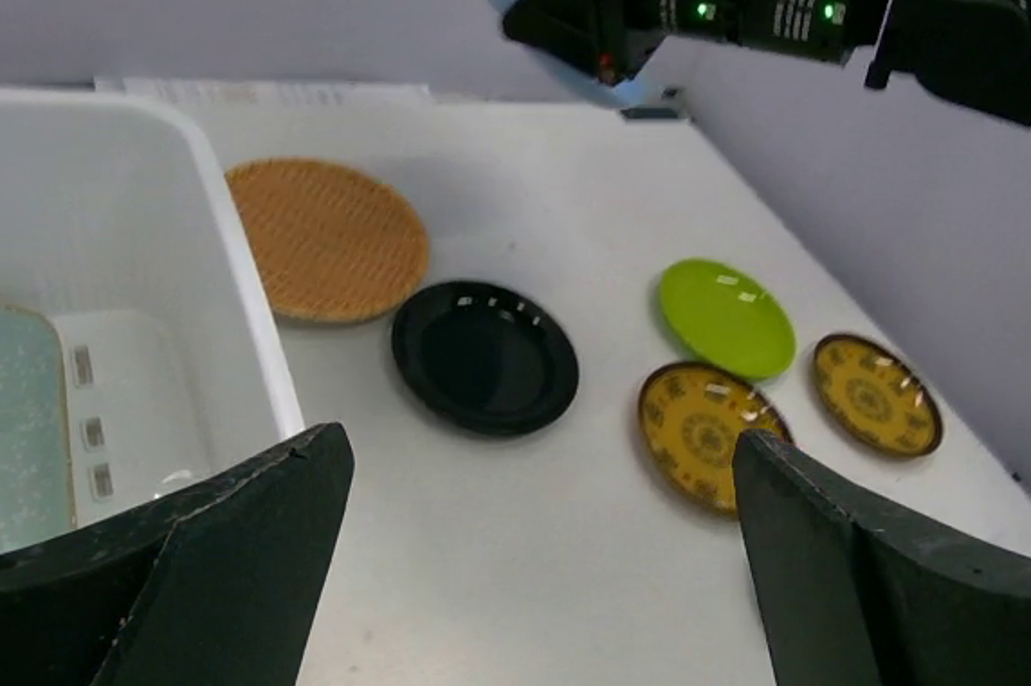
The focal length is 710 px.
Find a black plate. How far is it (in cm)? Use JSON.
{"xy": [482, 355], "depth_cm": 56.0}
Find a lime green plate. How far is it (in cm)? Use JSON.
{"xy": [730, 321], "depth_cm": 70.6}
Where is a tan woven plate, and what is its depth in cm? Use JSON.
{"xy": [337, 240], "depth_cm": 57.4}
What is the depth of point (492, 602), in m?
0.447
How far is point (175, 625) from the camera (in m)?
0.086
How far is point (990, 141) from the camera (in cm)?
72.5
